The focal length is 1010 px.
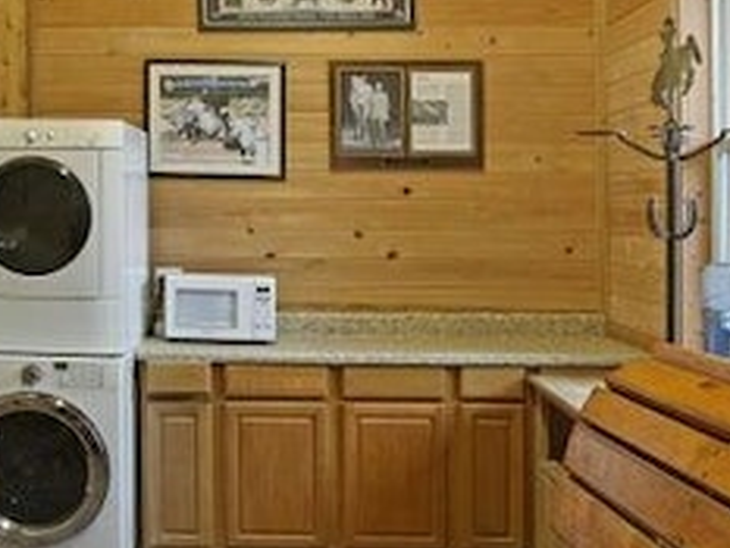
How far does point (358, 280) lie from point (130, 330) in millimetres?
1052

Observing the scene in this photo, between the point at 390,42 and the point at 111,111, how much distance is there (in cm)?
122

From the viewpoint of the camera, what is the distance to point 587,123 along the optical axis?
4.36m

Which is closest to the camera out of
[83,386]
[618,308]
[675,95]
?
[675,95]

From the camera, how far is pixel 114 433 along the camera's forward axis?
357 centimetres

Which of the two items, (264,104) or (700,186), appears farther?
(264,104)

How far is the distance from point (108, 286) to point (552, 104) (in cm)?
202

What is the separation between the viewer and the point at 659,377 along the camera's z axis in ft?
6.81

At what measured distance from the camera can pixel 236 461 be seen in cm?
382

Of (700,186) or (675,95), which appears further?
(700,186)

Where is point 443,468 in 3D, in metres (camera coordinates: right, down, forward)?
(0.27, 0.71, 3.85)

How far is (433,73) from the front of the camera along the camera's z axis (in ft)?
14.0

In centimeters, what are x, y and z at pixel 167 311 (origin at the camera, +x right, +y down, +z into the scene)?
(-78, 14, 393)

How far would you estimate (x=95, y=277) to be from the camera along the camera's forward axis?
3.53m

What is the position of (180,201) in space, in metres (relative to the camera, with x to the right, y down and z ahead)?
(-0.80, -0.31, 4.25)

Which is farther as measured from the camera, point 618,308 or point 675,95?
point 618,308

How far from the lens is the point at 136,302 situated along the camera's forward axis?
3.89 meters

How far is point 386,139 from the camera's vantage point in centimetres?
428

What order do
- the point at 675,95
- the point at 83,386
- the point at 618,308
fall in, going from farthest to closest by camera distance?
the point at 618,308
the point at 83,386
the point at 675,95

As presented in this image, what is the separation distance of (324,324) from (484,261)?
72 centimetres

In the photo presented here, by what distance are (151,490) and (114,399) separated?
17.5 inches

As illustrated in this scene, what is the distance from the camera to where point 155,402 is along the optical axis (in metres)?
3.78

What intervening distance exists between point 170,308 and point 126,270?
29 centimetres
